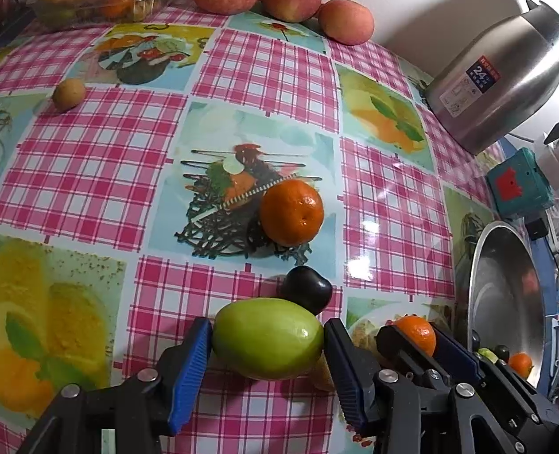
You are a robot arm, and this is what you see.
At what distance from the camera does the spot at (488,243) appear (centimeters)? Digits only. 22.6
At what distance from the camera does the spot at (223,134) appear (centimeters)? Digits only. 18.0
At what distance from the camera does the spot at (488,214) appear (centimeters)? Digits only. 27.5
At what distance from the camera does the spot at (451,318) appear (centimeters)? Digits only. 19.3
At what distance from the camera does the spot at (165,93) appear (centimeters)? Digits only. 17.7
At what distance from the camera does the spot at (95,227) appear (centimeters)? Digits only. 13.0
